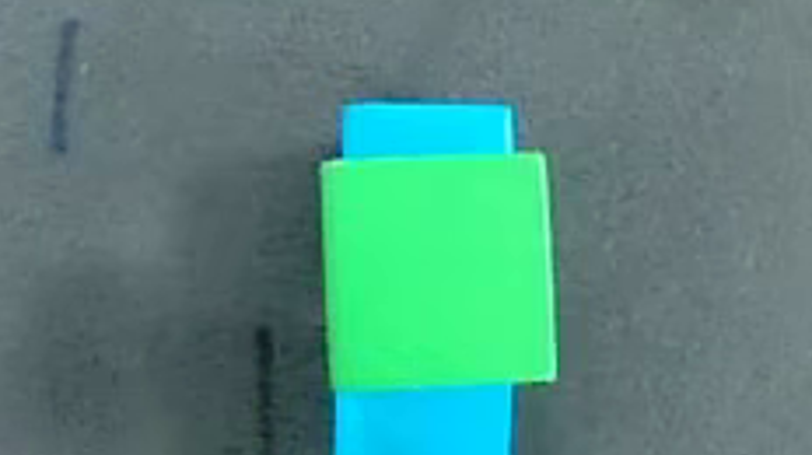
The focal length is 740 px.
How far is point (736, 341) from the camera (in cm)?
15.7
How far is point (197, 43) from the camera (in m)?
0.151
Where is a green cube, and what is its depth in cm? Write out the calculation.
Position in the image: (439, 243)
Endpoints: (328, 275), (552, 265)
Span in pixels = sqrt((552 - 328)^2 + (275 - 265)^2) = 224 px
Physical span ≈ 2.9 cm
Distance from the camera = focal length * physical span / span in pixels = 740 * 2.9 / 224 = 9.6 cm
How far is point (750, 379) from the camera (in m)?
0.158
